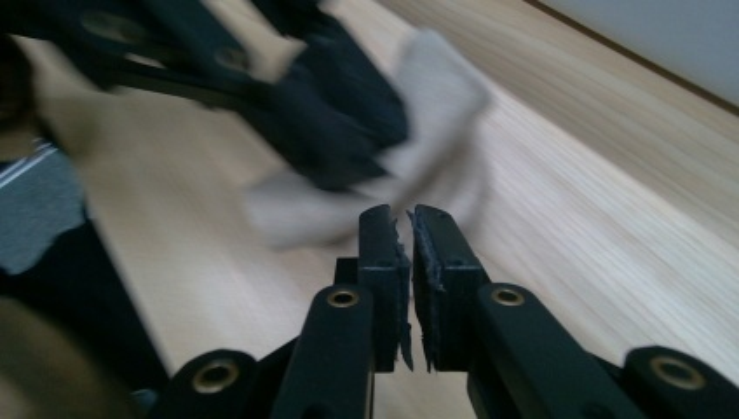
Q1. the camera and pixel (135,100) less than 8 centimeters apart? Return a boolean.
A1. false

Q2. Tell me the distance from the viewpoint to pixel (610,39).
A2. Looking through the camera, pixel (610,39) is about 15.7 centimeters away.

Q3. Find the distance between pixel (199,231) and pixel (610,39).
A3. In the real scene, pixel (199,231) and pixel (610,39) are separated by 19.2 centimeters, point to point.

Q4. pixel (455,107) further from lens than pixel (556,252)
Return a boolean.
A4. false

Q5. Give me the depth of pixel (159,25).
A5. Along the camera's viewing axis, pixel (159,25) is 7.7 centimeters out.

Q6. Tell me which of pixel (373,147) and pixel (199,231) is more distant from the lens.
A6. Out of pixel (373,147) and pixel (199,231), the one further from the camera is pixel (199,231).

